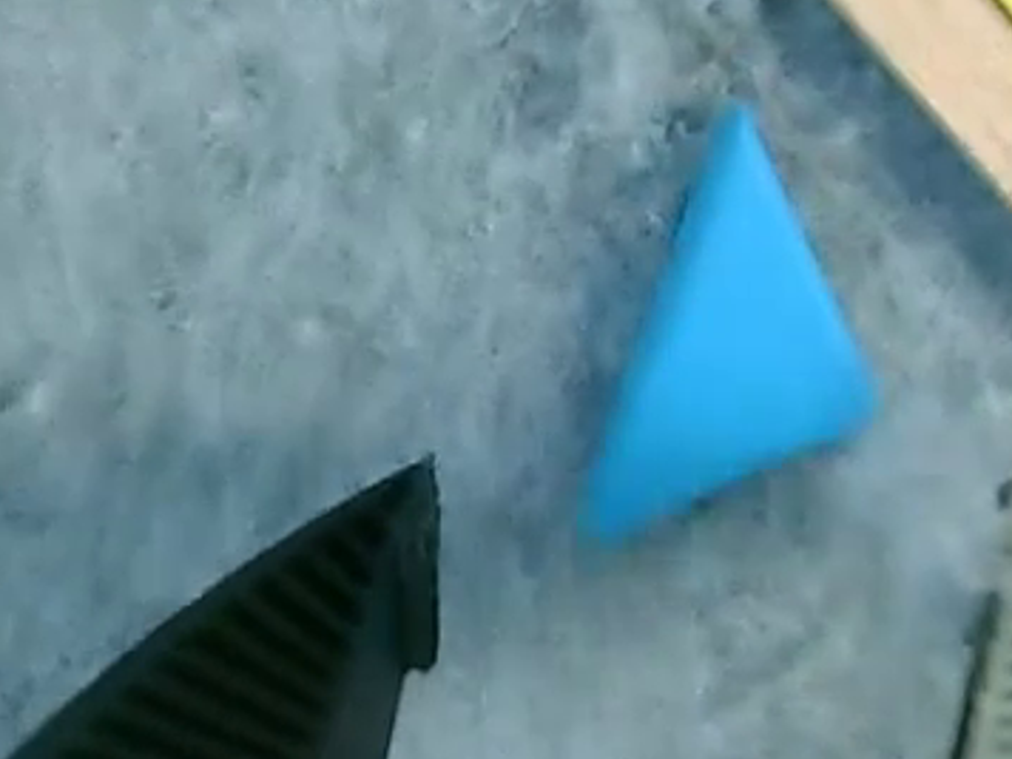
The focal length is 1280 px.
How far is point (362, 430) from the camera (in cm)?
14.0
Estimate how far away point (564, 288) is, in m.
0.133
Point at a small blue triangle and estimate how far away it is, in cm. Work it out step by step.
Location: (731, 345)
Opposite edges: (648, 313), (870, 394)
Size in pixels = sqrt((870 - 648)^2 + (394 - 313)^2) = 236 px
True size: about 2.4 cm
Distance from the camera = focal length * true size / size in pixels = 1280 * 2.4 / 236 = 13.0 cm
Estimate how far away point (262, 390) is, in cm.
13.9
